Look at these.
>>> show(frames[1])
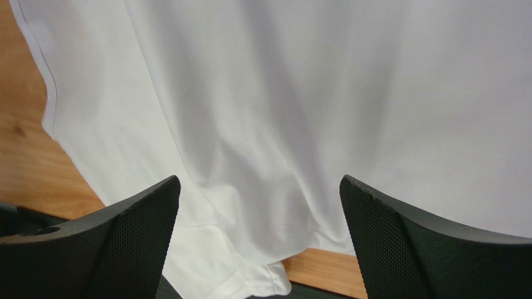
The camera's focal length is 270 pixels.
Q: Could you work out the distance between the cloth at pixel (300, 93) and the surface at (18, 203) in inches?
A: 15.9
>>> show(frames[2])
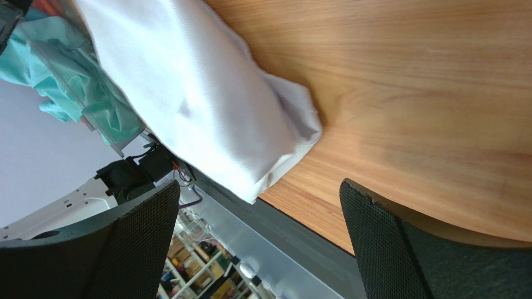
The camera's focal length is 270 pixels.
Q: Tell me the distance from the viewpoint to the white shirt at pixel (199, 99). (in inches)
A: 6.5
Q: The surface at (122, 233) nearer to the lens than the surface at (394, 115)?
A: yes
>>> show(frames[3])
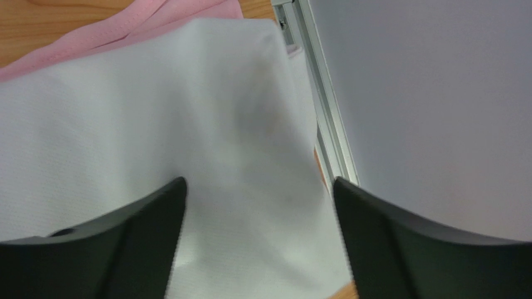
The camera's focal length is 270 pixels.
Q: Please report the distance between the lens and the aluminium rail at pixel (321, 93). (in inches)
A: 10.9
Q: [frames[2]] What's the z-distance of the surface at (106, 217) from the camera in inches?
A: 3.6
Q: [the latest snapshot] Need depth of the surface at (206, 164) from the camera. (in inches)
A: 6.8
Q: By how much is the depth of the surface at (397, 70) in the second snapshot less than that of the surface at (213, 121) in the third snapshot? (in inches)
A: 2.3
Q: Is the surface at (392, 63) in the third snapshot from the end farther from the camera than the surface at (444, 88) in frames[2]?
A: yes
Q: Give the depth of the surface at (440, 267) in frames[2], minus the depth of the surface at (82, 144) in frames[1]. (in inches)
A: -8.5
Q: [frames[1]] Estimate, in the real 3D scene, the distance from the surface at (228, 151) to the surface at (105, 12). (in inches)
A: 6.0
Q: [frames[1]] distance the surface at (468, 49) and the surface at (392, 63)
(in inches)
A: 1.7
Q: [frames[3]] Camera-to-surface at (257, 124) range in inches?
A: 7.2
